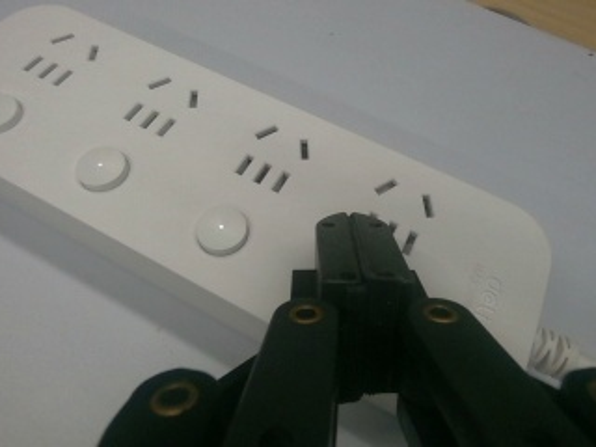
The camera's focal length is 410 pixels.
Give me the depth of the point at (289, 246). about 11.2 cm
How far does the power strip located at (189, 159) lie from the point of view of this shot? about 12.4 cm
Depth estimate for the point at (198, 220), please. about 11.5 cm
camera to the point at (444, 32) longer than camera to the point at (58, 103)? yes
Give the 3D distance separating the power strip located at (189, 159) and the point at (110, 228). about 3.0 cm
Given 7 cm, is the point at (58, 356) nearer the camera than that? no
